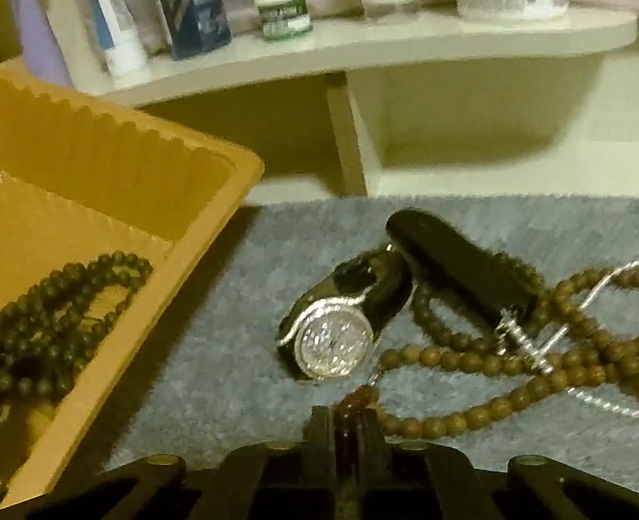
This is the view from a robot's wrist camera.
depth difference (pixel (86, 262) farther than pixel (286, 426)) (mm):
95
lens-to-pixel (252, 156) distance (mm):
294
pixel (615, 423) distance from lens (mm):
161
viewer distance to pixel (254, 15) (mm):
337
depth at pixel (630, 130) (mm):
332
